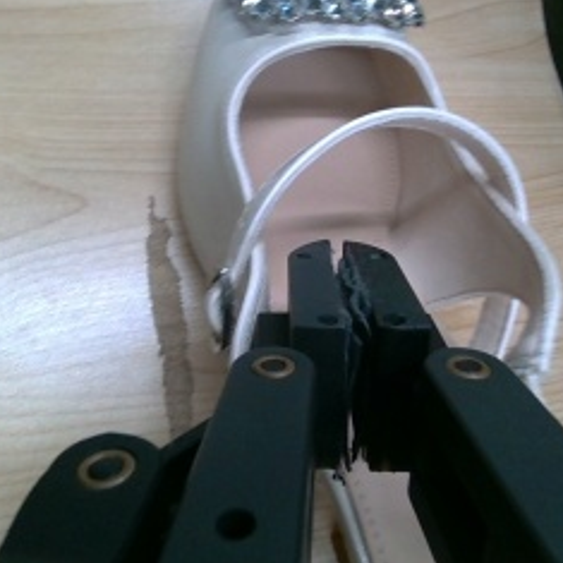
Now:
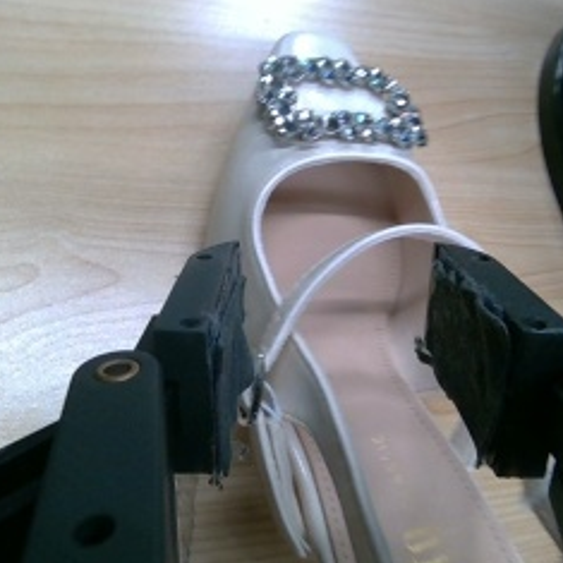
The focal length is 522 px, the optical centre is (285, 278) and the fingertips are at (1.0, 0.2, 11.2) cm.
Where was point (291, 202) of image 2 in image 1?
[273, 105]
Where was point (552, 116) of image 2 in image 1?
out of view
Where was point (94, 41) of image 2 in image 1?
out of view
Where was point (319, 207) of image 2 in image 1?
[306, 109]
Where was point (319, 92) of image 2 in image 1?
out of view
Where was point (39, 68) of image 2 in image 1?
out of view
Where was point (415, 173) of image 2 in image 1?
[412, 58]
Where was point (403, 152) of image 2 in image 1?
[397, 33]
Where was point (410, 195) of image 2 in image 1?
[408, 84]
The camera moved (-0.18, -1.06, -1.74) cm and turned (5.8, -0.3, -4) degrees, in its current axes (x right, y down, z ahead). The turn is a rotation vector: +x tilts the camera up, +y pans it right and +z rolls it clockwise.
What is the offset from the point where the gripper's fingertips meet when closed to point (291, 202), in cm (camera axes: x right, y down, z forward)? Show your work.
In image 1: (273, 105)
Lens distortion: small
With the camera's turn undone = (273, 105) rotated by (-5.8, 0.3, 4) degrees = (286, 162)
Disparity in y = 162 - 202 = -40 px
Pixels from centre = 162 - 278 = -116 px
Depth = (focal length × move down - pixels from centre × move ahead) / disparity = (522 × (-1.06) - (-116) × (-1.74)) / (-40) = (-553.32 - 201.84) / (-40) = -755.16 / (-40) = 18.9 cm
Right of the camera = (x - centre x) × depth / focal length = (291 - 285) × 18.9 / 522 = 0.2 cm
Down from the camera = (y - centre y) × depth / focal length = (202 - 278) × 18.9 / 522 = -2.8 cm
From the fingertips = (right, down, depth) - fingertips = (0.2, -2.8, 18.9) - (1.0, 0.2, 11.2) = (-0.8, -3.0, 7.7) cm
Between the fingers? no
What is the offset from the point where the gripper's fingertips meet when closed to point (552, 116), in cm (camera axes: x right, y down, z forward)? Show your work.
In image 1: out of view, so can't triangulate
Estimated depth ≈ 25.9 cm
Right of the camera ≈ 13.4 cm
Down from the camera ≈ -8.1 cm
From the fingertips = (right, down, depth) - fingertips = (13.4, -8.1, 25.9) - (1.0, 0.2, 11.2) = (12.4, -8.3, 14.7) cm
Between the fingers? no
